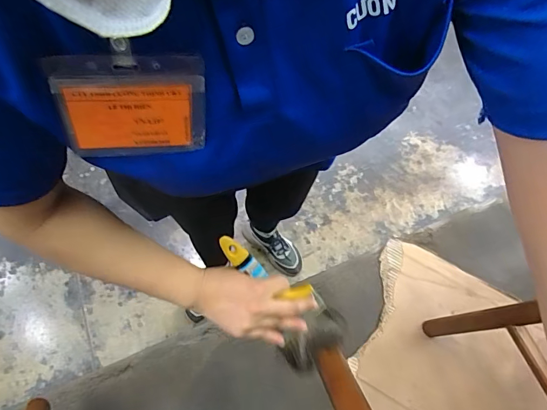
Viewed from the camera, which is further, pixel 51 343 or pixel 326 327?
pixel 51 343

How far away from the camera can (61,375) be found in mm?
1180

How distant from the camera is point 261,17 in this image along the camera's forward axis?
9.50 inches

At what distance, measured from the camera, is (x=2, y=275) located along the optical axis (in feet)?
4.168

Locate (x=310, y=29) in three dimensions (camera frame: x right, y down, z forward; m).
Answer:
(0.023, -0.111, 0.252)

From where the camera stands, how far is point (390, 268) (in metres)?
1.054

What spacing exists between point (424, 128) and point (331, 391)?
1526mm

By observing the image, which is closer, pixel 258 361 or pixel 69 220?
pixel 69 220

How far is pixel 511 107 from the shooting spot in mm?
240

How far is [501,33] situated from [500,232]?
1.078 metres

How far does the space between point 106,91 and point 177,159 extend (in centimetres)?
8.4

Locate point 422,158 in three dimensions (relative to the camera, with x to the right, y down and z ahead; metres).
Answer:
(0.623, -0.195, 1.726)

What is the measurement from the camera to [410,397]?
92.6 centimetres

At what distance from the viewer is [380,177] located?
1.672m

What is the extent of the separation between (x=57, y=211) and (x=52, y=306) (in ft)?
3.489

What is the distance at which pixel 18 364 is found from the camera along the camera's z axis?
117.4 cm

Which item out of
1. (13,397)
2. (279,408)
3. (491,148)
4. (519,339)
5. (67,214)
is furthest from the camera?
(491,148)

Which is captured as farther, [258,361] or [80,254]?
[258,361]

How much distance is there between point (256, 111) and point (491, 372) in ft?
3.202

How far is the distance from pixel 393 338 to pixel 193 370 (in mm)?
480

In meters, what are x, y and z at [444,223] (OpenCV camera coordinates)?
(0.481, 0.051, 1.168)

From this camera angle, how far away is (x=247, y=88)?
0.929 feet

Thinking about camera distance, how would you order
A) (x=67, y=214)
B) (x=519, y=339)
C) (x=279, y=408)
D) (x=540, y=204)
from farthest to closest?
(x=279, y=408), (x=519, y=339), (x=67, y=214), (x=540, y=204)
